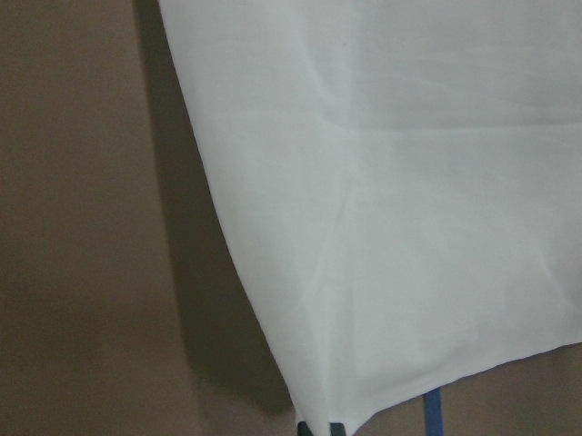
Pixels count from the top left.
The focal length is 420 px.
[request] Find the real distance, not the image one, between the spot at pixel (123, 136) and the spot at pixel (280, 157).
a. 6.2 cm
b. 4.2 cm
c. 9.2 cm
[reply] a.
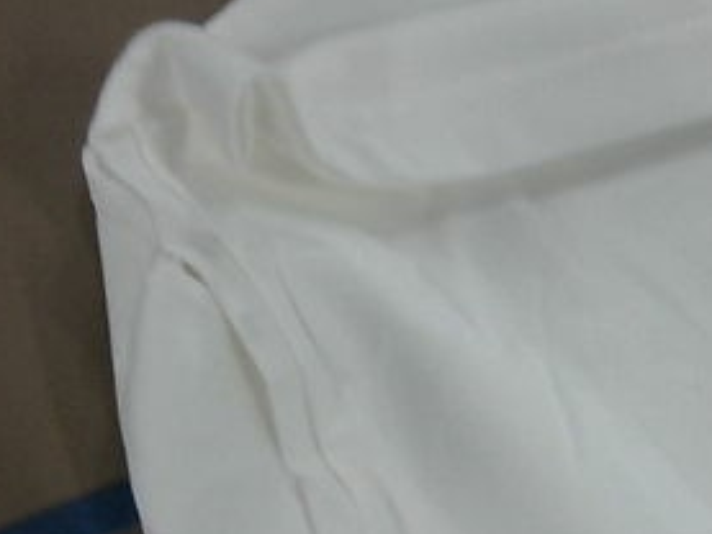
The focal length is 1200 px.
[request] Find the real distance, not the image one, between the spot at pixel (461, 317) and the spot at pixel (181, 204).
a. 2.7 cm
b. 12.0 cm
c. 25.5 cm
d. 5.7 cm
[reply] d.
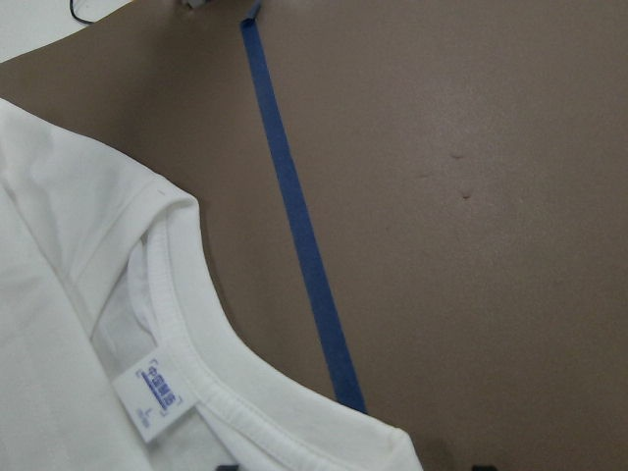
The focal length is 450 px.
[request] Find the real distance, not the image one, between the spot at pixel (14, 120) and the spot at pixel (221, 301).
a. 20.2 cm
b. 9.9 cm
[reply] a.
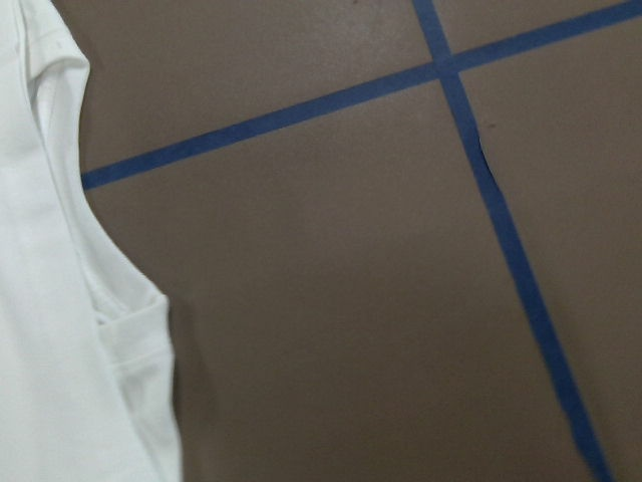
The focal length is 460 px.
[request] Find the real distance, not the image one, between the spot at pixel (269, 441) and the spot at pixel (219, 22).
a. 22.0 cm
b. 42.8 cm
c. 83.2 cm
d. 11.3 cm
[reply] a.
